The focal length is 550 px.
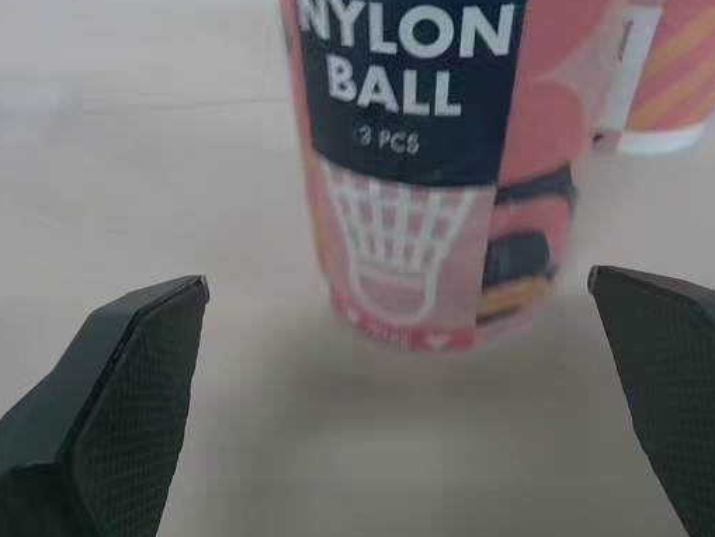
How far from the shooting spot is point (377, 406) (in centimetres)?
12.2

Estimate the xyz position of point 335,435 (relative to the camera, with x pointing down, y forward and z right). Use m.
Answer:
(0.035, 0.116, -0.005)

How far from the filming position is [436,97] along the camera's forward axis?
0.09 m

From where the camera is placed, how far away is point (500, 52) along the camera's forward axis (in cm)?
8.6

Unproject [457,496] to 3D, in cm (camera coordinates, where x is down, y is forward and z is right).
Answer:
(4.3, 10.5, 1.9)

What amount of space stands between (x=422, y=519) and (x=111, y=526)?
0.190ft

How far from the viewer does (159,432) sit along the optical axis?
75 mm

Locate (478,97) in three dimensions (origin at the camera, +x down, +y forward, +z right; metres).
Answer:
(-0.028, 0.091, 0.020)

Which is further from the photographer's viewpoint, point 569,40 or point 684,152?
point 684,152

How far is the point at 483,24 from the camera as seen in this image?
3.26 inches

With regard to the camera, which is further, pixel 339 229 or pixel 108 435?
pixel 339 229

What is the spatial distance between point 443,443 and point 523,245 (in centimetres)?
4.4

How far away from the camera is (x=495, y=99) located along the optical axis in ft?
0.30

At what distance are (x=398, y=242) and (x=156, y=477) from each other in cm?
6.2

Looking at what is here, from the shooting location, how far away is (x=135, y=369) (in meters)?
0.07

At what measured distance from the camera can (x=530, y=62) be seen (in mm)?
88

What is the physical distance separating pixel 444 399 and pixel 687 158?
0.487 ft

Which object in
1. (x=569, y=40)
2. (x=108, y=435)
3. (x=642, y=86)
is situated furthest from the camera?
(x=642, y=86)

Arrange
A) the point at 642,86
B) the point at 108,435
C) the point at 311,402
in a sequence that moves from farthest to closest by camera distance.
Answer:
the point at 642,86 → the point at 311,402 → the point at 108,435

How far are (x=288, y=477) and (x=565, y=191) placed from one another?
7.8 cm

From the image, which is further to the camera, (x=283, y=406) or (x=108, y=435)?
(x=283, y=406)

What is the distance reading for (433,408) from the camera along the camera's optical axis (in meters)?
0.12

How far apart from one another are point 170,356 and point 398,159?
0.05 metres
